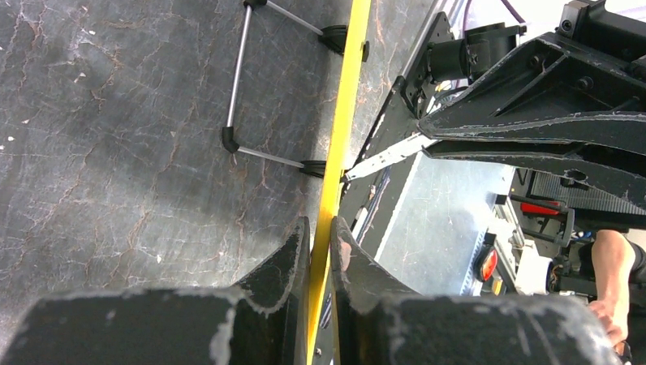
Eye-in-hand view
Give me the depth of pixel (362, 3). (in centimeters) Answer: 14.4 centimeters.
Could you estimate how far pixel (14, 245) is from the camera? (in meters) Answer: Estimated at 0.226 meters.
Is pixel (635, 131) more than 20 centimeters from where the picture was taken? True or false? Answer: false
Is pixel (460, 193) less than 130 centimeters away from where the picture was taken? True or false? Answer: true
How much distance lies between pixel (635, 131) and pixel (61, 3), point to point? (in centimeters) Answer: That's roughly 33.6 centimeters.
